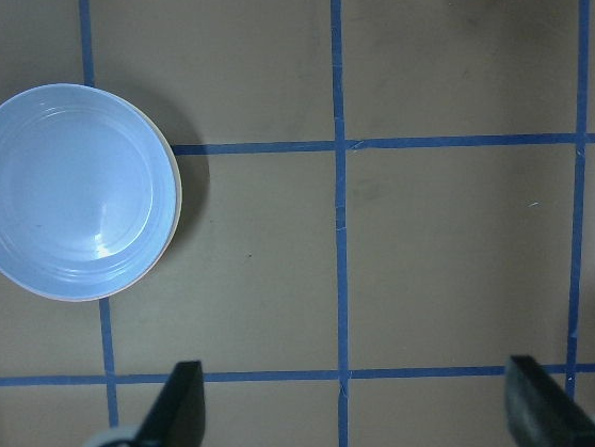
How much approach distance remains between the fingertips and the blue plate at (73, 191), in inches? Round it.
13 in.
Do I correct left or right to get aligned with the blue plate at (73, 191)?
Left.
